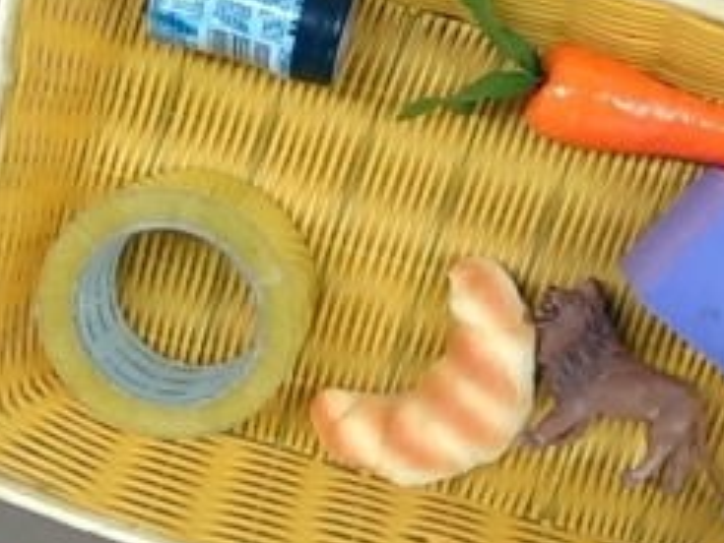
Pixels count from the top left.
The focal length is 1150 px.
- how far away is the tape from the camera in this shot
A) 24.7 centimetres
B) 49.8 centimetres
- B) 49.8 centimetres
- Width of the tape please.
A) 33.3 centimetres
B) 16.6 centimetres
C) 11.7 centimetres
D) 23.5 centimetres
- C) 11.7 centimetres
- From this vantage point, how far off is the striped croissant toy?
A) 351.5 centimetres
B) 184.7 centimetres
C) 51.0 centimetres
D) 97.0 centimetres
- C) 51.0 centimetres
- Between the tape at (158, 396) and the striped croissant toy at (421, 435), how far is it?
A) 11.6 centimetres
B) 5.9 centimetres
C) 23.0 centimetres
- A) 11.6 centimetres
